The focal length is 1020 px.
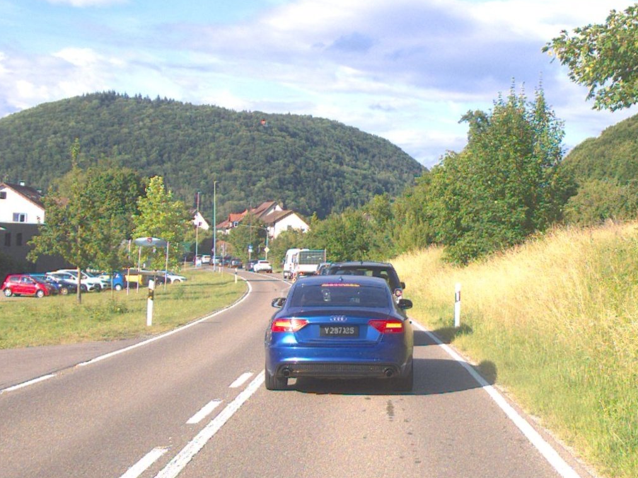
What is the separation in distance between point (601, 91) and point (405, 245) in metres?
61.2

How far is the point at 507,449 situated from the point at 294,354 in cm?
375

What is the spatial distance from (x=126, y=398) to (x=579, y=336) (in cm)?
828

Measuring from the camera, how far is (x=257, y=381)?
13663 millimetres

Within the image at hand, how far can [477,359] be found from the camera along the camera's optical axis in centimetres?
1712

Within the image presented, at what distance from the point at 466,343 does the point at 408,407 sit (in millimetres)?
8420

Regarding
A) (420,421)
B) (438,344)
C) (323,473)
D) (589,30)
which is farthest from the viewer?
(438,344)

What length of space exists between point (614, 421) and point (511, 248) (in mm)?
37481

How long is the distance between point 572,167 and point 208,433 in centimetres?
3851

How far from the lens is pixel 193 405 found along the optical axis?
11.2m

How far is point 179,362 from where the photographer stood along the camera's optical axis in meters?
16.2

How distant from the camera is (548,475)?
293 inches

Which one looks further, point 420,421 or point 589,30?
point 589,30

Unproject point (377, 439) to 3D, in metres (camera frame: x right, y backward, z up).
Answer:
(0.52, -8.98, -1.70)

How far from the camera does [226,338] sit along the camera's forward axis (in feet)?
71.8

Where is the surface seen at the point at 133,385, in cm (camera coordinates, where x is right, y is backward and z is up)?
(-234, -1319, -177)

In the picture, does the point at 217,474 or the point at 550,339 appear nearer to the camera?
the point at 217,474

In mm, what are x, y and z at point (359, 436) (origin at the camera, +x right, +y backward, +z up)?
(368, -9174, -1706)

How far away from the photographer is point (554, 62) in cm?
1606

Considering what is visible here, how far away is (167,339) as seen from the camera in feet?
69.3

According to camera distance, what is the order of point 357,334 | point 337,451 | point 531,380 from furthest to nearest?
point 531,380, point 357,334, point 337,451

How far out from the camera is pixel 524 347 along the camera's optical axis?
56.7 feet

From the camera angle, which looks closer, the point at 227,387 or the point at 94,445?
the point at 94,445
